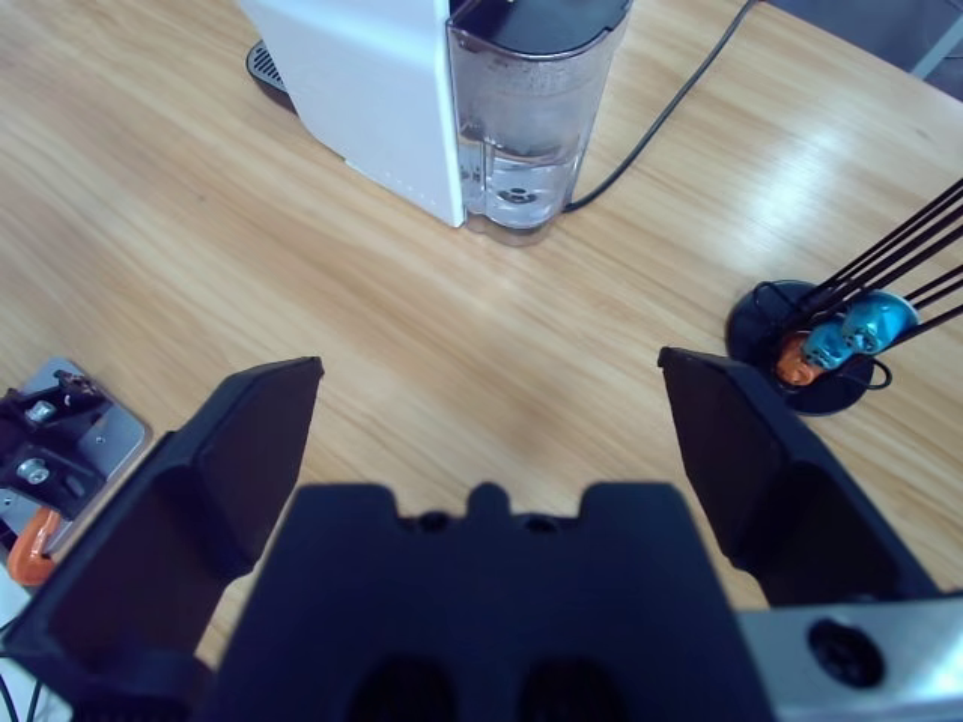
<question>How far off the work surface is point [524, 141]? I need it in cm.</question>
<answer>About 11.1 cm.</answer>
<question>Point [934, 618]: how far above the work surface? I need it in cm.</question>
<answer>About 27.7 cm.</answer>
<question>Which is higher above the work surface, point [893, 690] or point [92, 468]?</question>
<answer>Point [893, 690].</answer>
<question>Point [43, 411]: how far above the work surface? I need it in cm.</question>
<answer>About 3.9 cm.</answer>
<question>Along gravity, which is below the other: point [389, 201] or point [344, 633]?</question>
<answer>Point [389, 201].</answer>
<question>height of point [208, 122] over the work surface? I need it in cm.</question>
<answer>About 0.0 cm.</answer>
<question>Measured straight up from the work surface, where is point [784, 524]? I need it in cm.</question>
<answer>About 24.7 cm.</answer>
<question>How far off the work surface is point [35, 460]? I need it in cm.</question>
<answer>About 4.0 cm.</answer>
